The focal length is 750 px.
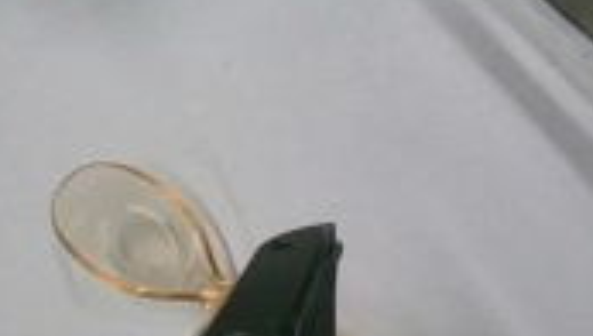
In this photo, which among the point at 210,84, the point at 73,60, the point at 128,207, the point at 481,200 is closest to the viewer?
the point at 481,200

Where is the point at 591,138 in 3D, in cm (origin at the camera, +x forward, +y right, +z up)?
(18.3, 7.5, 0.8)

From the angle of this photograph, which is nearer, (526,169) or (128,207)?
(526,169)

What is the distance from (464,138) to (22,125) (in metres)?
0.129

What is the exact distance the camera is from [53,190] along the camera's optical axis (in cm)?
21.5

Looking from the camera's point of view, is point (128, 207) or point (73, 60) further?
point (73, 60)

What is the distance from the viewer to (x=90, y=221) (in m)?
0.206

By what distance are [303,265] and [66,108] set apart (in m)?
0.163

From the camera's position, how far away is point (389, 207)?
0.186 meters

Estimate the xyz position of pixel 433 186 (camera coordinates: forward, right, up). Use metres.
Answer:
(0.186, 0.035, -0.005)

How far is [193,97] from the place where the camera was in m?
0.225

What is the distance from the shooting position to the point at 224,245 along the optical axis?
0.191 metres

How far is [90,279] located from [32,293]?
15mm

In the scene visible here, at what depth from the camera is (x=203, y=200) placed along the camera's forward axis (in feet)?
0.659

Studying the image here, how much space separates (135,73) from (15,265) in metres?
0.067

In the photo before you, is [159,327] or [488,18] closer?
[159,327]

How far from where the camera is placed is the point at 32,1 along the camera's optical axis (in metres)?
0.268

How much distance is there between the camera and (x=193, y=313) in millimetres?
181

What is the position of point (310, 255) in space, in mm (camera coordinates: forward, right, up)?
(90, 2, -11)

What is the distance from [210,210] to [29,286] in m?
0.048

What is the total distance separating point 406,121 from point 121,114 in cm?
8.3

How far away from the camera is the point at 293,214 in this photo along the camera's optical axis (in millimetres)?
192

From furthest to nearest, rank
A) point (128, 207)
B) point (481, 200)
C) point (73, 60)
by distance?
point (73, 60) > point (128, 207) > point (481, 200)
